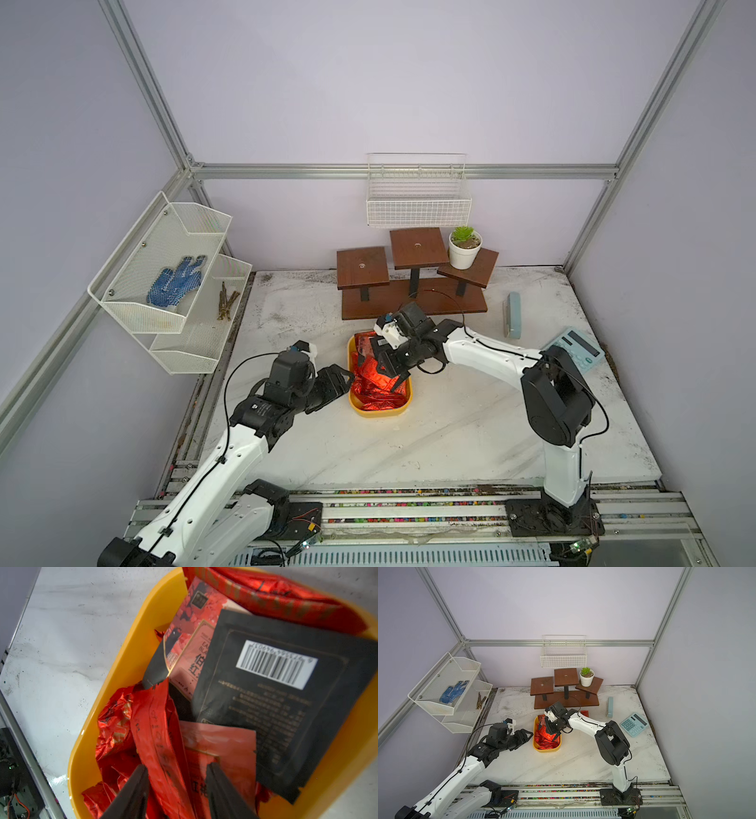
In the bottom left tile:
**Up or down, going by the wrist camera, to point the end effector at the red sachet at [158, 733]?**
up

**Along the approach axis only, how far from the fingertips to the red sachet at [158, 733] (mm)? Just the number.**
12

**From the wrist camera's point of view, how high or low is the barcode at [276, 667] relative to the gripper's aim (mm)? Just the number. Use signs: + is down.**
-62

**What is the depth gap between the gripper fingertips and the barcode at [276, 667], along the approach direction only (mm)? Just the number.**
16

